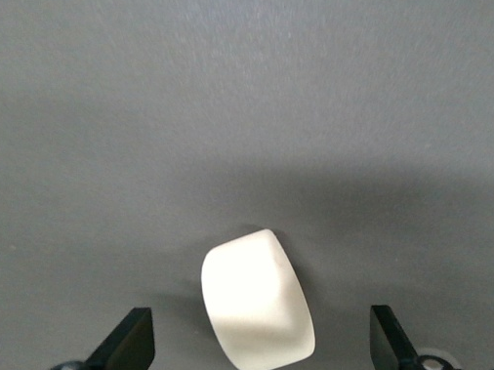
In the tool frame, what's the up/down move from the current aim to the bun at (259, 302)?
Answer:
up: 0.7 in
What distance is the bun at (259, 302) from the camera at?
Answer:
about 6.1 in
